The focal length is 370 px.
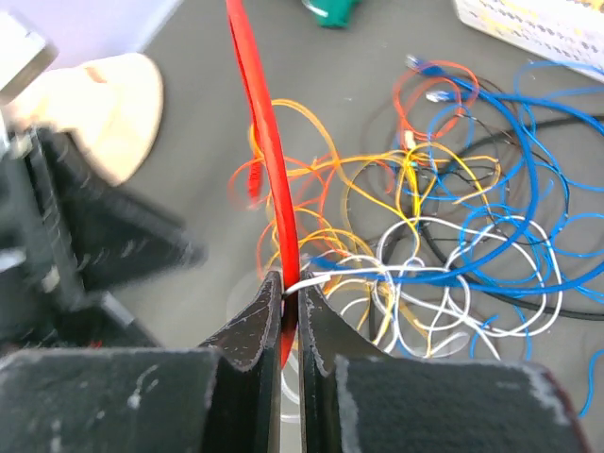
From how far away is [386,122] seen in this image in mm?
436

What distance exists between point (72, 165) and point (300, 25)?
0.419m

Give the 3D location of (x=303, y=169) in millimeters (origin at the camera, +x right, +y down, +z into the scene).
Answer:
(2, -73, 449)

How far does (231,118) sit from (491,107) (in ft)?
1.046

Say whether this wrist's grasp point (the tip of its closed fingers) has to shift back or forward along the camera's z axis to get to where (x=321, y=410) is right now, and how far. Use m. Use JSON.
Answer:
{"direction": "back", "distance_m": 0.102}

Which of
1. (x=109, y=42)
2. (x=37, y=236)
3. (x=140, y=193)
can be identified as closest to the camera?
(x=37, y=236)

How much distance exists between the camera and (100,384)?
0.104ft

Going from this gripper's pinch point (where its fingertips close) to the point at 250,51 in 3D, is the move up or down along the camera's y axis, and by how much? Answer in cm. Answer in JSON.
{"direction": "up", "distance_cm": 8.0}

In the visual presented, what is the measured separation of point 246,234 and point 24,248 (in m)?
0.254

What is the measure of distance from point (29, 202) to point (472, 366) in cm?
23.3

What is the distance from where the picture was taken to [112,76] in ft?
1.732

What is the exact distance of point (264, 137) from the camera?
0.118 meters

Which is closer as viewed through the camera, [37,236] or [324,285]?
[37,236]

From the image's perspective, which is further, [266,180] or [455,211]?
[266,180]

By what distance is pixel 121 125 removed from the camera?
0.505 m

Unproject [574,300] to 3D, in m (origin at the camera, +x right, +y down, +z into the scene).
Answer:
(0.251, 0.065, 0.336)

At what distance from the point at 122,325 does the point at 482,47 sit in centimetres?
54.7

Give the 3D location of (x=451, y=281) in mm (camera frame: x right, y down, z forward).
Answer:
(147, 51, 362)

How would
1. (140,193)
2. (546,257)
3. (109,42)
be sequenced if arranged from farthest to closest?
1. (109,42)
2. (140,193)
3. (546,257)

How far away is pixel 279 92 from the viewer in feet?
1.607

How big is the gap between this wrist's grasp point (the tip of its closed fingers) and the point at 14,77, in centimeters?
20.7

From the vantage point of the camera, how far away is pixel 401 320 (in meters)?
0.370

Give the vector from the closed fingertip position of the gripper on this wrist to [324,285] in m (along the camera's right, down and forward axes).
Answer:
(0.028, 0.040, 0.252)

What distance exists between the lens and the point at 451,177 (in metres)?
0.396

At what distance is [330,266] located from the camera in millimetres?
403

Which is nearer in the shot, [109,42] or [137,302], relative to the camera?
[137,302]

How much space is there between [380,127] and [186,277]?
0.971 feet
